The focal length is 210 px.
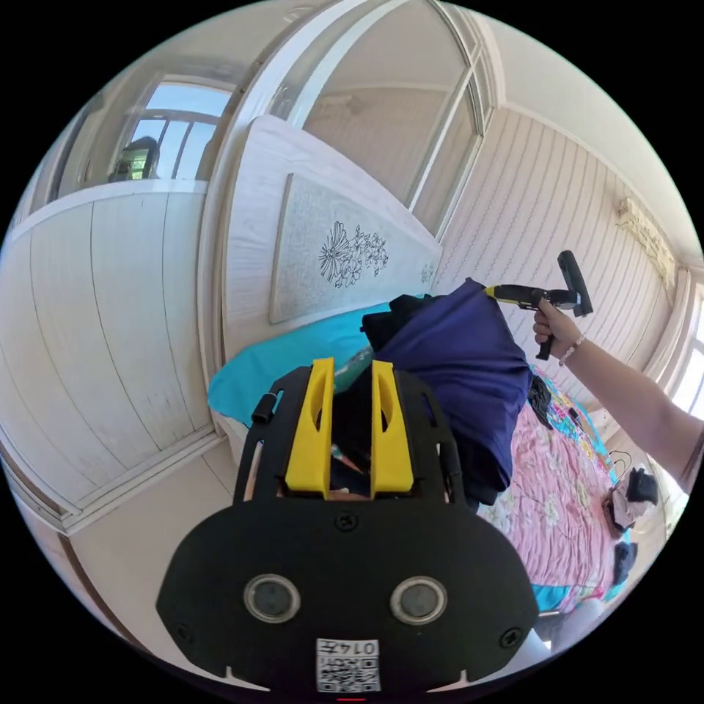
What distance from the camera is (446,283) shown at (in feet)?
6.65

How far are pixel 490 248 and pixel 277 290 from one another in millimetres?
2150

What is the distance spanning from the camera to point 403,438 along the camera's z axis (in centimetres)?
7.5

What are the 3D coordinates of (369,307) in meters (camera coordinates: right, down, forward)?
(0.072, -0.267, 1.038)

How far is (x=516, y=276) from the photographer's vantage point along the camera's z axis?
1.61 meters

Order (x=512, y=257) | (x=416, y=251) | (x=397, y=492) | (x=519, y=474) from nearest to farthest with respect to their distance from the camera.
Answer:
1. (x=397, y=492)
2. (x=519, y=474)
3. (x=416, y=251)
4. (x=512, y=257)

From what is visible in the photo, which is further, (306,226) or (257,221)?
(306,226)

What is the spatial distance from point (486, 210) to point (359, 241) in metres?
1.86

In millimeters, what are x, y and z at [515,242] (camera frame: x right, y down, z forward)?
(1588, -1163, 1485)

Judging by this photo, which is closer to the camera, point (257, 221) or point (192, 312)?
point (257, 221)

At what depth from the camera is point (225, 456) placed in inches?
33.35

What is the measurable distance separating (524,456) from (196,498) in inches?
53.24

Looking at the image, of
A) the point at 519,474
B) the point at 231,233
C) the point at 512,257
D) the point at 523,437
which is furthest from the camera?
the point at 512,257

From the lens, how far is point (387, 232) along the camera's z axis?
0.82 meters

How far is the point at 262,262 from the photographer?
18.10 inches

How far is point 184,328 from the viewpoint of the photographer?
1.619ft

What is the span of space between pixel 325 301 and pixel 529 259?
212.7 cm

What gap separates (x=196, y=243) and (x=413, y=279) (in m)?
1.37

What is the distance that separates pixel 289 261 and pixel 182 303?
13.00 inches

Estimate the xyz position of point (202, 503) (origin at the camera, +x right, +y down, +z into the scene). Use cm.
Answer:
(-68.2, 64.2, 63.6)

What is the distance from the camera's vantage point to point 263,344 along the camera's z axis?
0.57m

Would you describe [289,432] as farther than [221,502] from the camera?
No

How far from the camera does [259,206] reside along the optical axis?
359 millimetres
